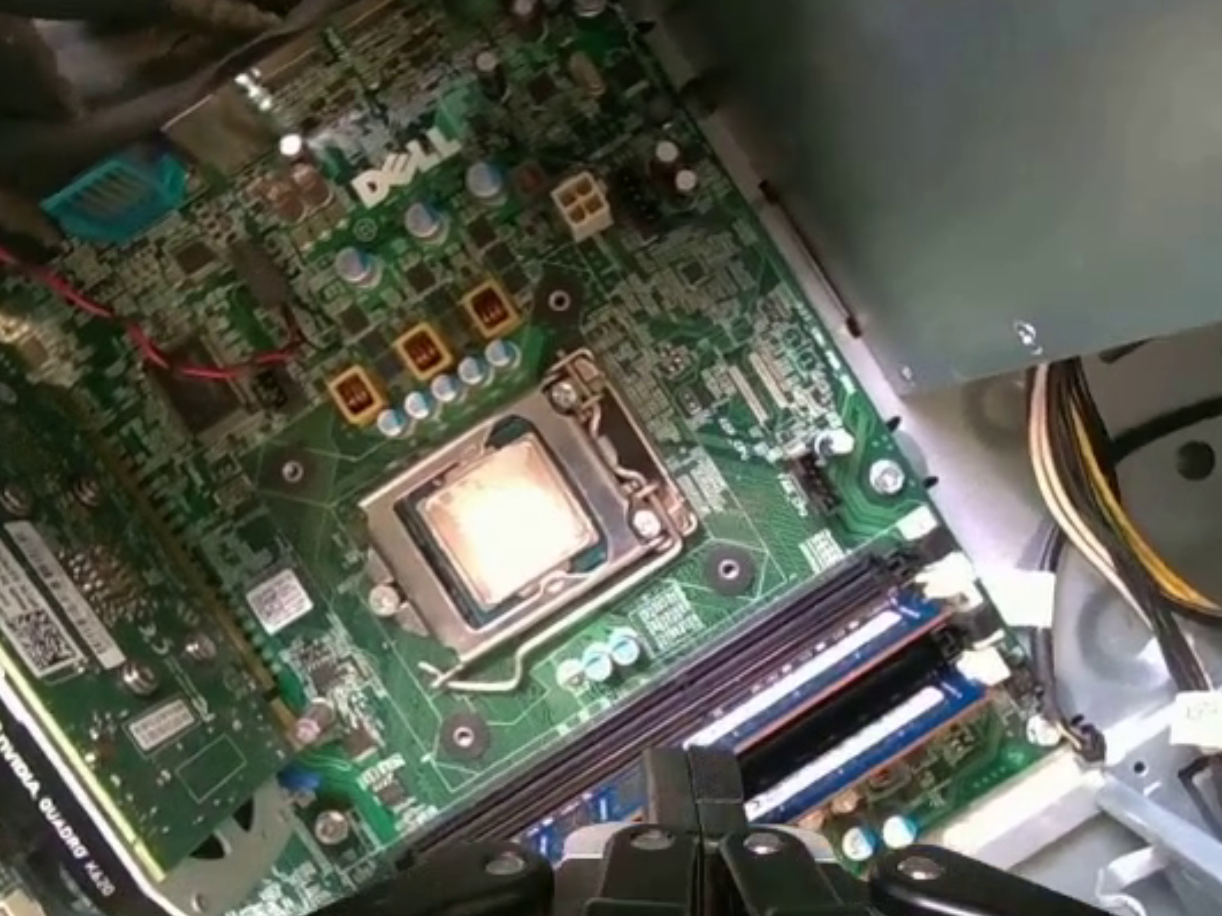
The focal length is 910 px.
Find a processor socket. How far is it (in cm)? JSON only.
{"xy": [548, 502], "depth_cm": 21.1}
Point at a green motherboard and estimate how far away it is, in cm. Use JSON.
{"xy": [373, 562], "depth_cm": 21.4}
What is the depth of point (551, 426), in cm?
21.1
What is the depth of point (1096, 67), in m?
0.100
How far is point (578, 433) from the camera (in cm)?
21.1
